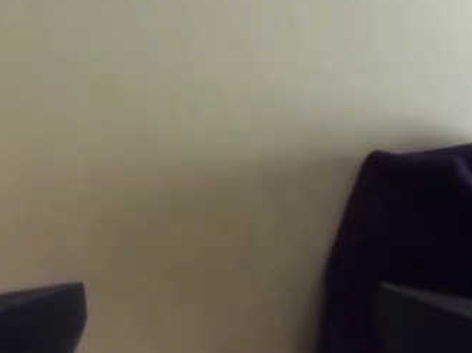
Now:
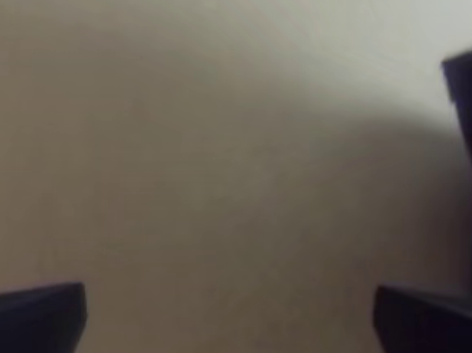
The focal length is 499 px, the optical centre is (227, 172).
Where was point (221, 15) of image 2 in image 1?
[214, 26]
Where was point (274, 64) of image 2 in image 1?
[269, 74]
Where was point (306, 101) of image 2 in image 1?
[302, 110]
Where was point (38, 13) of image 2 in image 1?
[32, 38]
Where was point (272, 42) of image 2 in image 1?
[265, 51]
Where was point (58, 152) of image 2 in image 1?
[62, 178]
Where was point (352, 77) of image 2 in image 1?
[348, 81]
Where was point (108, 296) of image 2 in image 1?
[113, 307]
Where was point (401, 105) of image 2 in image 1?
[393, 109]
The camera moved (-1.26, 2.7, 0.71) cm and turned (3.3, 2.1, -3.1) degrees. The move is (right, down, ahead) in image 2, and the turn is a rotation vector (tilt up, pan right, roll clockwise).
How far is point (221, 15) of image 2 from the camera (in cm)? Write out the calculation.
Same point in image 1: (214, 26)
Lens distortion: too large to triangulate
Depth ≈ 33.7 cm
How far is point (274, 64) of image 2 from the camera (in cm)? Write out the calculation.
Same point in image 1: (269, 74)
Lens distortion: small
Corrected for the turn = (269, 74) rotated by (-3.3, -2.1, 3.1) degrees = (255, 106)
Disparity in y = 106 − 64 = 42 px
Pixels from centre = 106 − 172 = -66 px
Depth = (focal length × move down − pixels from centre × move ahead) / disparity = (499 × 2.7 − (-66) × 0.71) / 42 = (1347.3 − (-46.86)) / 42 = 1394.16 / 42 = 33.2 cm
